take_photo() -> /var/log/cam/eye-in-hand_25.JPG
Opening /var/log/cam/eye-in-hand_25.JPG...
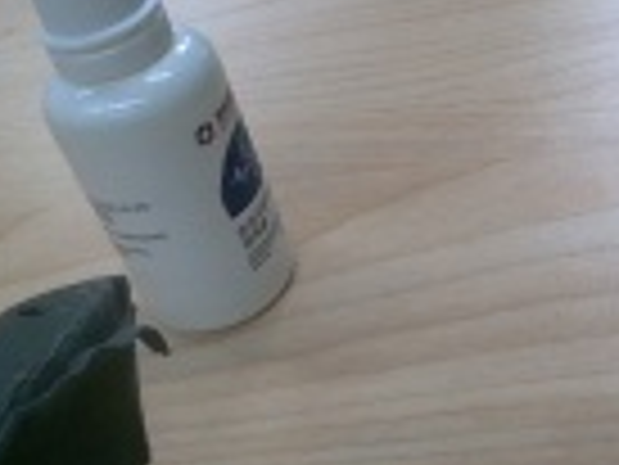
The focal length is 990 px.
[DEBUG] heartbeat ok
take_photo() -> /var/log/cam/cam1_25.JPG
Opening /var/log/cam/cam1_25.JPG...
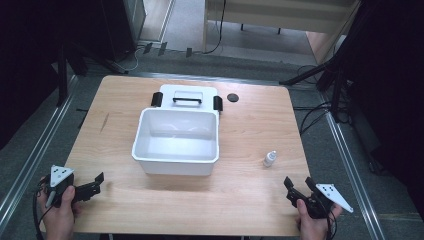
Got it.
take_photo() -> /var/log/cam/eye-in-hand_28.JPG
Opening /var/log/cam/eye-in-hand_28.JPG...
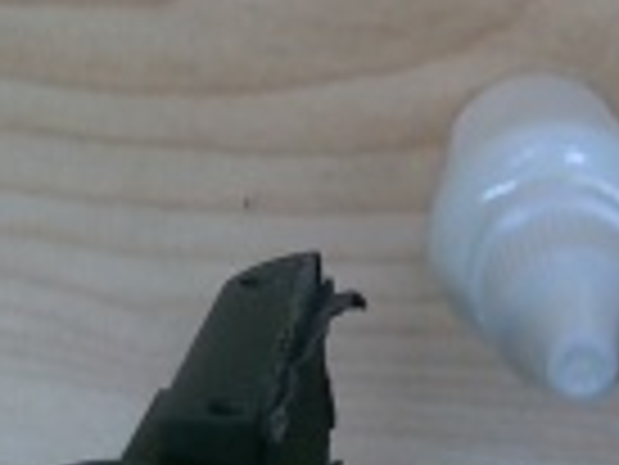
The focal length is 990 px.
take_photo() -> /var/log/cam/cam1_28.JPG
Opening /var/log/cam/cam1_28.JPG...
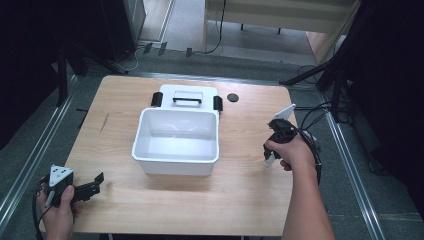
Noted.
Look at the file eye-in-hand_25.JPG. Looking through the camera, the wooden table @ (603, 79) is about 9 inches away.
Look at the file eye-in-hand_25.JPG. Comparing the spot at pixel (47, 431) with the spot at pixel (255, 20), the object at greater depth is the spot at pixel (255, 20).
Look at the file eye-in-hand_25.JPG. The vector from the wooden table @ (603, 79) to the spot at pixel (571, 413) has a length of 4 inches.
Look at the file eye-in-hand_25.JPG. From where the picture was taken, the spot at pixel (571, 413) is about 6 inches away.
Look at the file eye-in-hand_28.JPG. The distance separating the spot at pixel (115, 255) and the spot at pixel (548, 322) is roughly 4 inches.
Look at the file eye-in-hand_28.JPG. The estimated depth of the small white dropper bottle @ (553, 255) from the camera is 3 inches.
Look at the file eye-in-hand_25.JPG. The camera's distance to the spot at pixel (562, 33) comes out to 9 inches.
